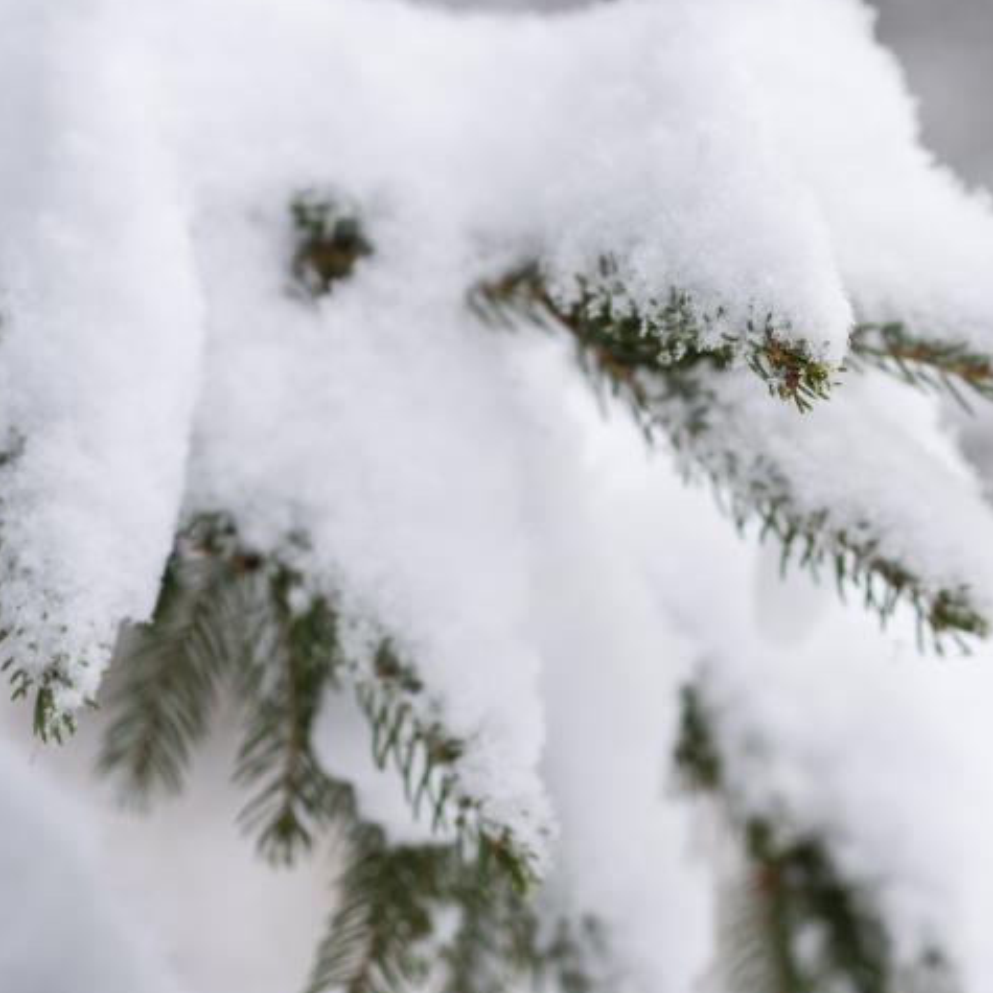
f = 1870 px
Tell me if the spruce branch located at (730, 467) would slide into a 2 inches opening without touching the sides. Yes or no?
Yes.
